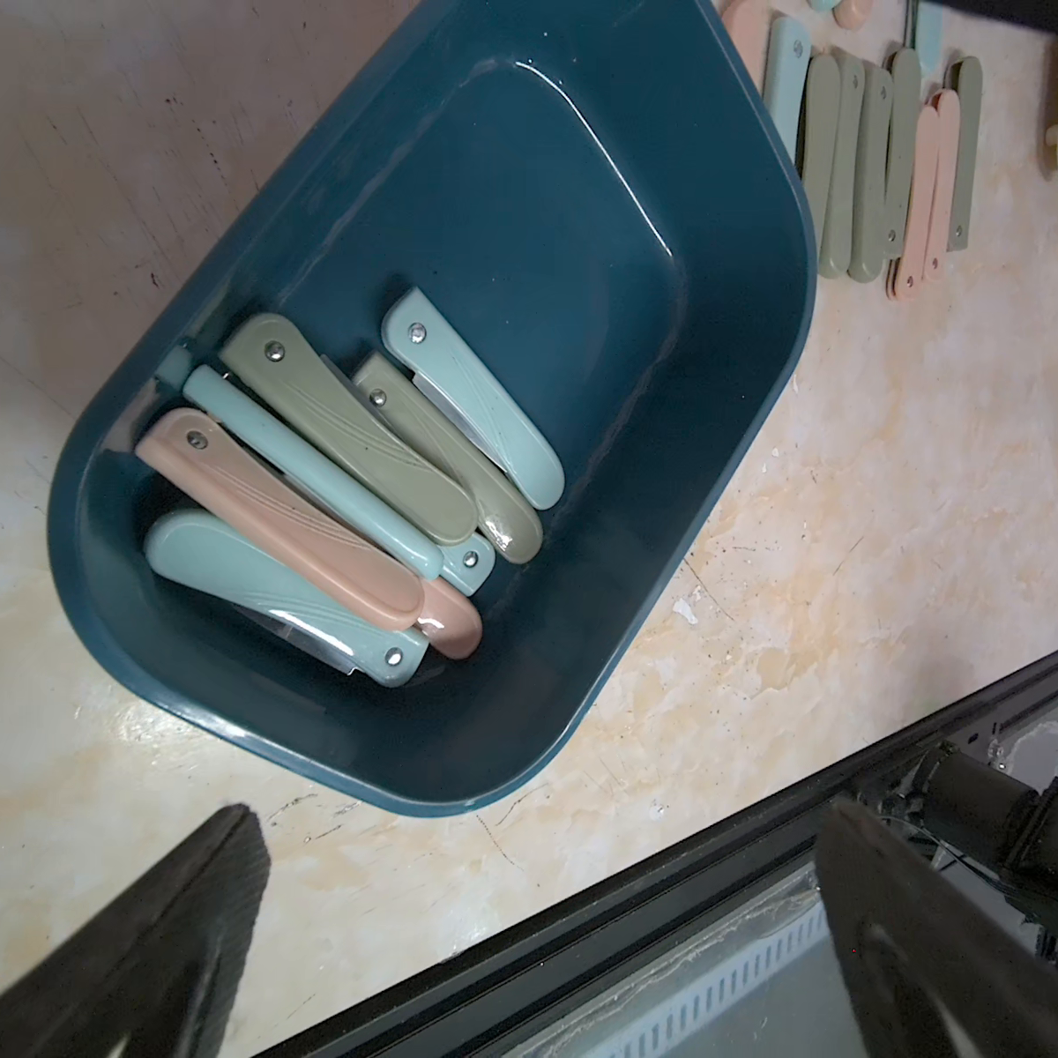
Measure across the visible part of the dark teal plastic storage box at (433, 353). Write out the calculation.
Real size ≈ 17.1 cm
Edges: (230, 228), (703, 521)
Apparent size = √((703 − 230)² + (521 − 228)²) = 556 px
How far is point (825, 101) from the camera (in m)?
0.29
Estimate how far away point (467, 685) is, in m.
0.23
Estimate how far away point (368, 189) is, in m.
0.20
